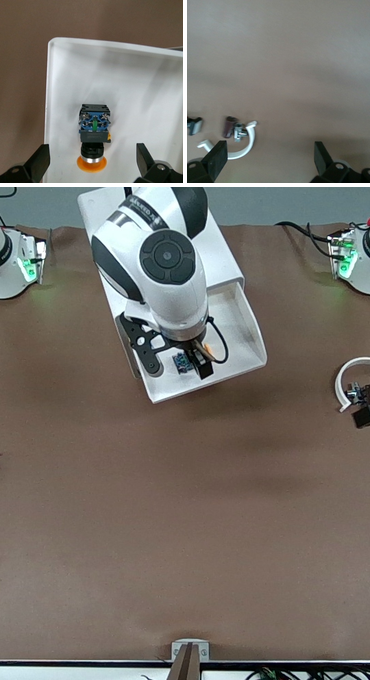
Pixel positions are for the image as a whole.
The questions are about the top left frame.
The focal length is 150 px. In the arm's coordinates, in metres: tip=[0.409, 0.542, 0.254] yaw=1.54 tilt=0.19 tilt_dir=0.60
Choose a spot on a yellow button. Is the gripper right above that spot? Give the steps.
Yellow button: at (94, 141)
Going straight down, the gripper lands at: (91, 135)
Error right in the picture ≈ 0.003 m
Error up in the picture ≈ -0.008 m
Picture right, in the arm's axes = (cos(yaw), sin(yaw)) = (cos(1.54), sin(1.54)) = (0.031, 1.000)
Picture up, in the arm's axes = (-sin(yaw), cos(yaw)) = (-1.000, 0.031)
Move = error right × picture right + error up × picture up = 0.003 × (0.031, 1.000) + (-0.008) × (-1.000, 0.031) = (0.008, 0.003) m
New position = tip + move = (0.409, 0.542) + (0.008, 0.003) = (0.417, 0.545) m
Distance to move = √(0.008² + 0.003²) = 0.009 m
Lined up (within 0.02 m)? 0.009 < 0.02, so yes
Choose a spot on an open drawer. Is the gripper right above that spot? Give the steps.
Open drawer: at (140, 95)
Going straight down, the gripper lands at: (91, 135)
Error right in the picture ≈ 0.068 m
Error up in the picture ≈ 0.043 m
Picture right, in the arm's axes = (cos(yaw), sin(yaw)) = (cos(1.54), sin(1.54)) = (0.031, 1.000)
Picture up, in the arm's axes = (-sin(yaw), cos(yaw)) = (-1.000, 0.031)
Move = error right × picture right + error up × picture up = 0.068 × (0.031, 1.000) + 0.043 × (-1.000, 0.031) = (-0.041, 0.069) m
New position = tip + move = (0.409, 0.542) + (-0.041, 0.069) = (0.368, 0.611) m
Distance to move = √((-0.041)² + 0.069²) = 0.080 m
Lined up (within 0.02 m)? 0.080 ≥ 0.02, so no
